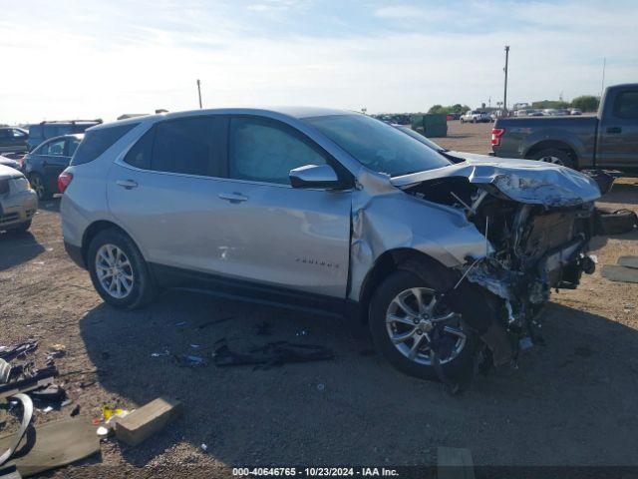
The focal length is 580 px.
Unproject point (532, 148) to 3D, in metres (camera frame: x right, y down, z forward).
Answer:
(4.25, -1.81, 11.54)

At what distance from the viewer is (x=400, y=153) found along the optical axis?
4.86m

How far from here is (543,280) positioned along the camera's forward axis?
3922 millimetres

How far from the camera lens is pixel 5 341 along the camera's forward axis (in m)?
5.19

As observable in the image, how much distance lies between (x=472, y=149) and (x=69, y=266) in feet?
69.1

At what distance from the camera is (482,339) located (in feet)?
12.0

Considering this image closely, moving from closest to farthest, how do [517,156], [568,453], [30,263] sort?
1. [568,453]
2. [30,263]
3. [517,156]

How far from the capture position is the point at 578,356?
4395 millimetres

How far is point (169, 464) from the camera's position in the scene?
3336 mm

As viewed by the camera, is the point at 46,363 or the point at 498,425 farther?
the point at 46,363

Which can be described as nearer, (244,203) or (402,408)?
(402,408)

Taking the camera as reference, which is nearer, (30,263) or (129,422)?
(129,422)

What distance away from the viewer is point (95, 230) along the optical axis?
583 cm

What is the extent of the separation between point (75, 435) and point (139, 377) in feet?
2.52

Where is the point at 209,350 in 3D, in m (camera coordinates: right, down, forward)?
(-0.90, 0.92, 4.80)

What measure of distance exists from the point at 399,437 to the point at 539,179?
1.96m

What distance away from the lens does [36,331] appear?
5.40m

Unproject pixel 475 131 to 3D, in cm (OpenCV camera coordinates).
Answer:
(1291, -895, 4806)

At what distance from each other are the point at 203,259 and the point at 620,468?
3.43 metres

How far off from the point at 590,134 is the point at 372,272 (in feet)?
28.6

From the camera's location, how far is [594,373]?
13.6 feet

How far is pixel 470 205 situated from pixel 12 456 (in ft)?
10.9

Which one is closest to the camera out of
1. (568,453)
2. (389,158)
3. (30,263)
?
(568,453)
